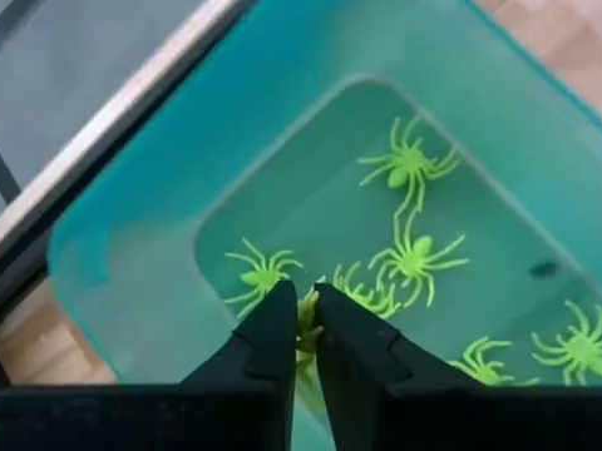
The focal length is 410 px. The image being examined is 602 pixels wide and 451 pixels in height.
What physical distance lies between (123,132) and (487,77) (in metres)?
0.138

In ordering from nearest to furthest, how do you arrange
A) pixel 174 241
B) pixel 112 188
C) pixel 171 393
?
pixel 171 393, pixel 112 188, pixel 174 241

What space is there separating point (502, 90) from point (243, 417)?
0.150 metres

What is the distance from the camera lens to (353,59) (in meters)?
0.157

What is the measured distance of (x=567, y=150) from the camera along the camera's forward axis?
14.4cm

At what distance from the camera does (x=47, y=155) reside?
3.780 ft

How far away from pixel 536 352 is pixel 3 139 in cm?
148.9

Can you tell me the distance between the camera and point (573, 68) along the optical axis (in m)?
0.144

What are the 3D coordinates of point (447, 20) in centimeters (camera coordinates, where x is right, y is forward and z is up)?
(5.2, 15.2, 7.4)

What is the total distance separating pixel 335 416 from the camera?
0.265 feet

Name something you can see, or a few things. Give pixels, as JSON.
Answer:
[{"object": "yellow-green spider", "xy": [305, 337]}]

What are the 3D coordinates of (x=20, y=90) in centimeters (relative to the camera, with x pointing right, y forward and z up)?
(-86.2, 117.5, 41.5)

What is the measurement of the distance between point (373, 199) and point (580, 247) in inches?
2.75

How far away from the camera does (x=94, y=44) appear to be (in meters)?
1.113

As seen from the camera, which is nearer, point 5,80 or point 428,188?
point 428,188

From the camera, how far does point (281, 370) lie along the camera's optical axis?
0.202ft

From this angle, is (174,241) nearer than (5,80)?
Yes

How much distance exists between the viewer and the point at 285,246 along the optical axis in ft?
0.533
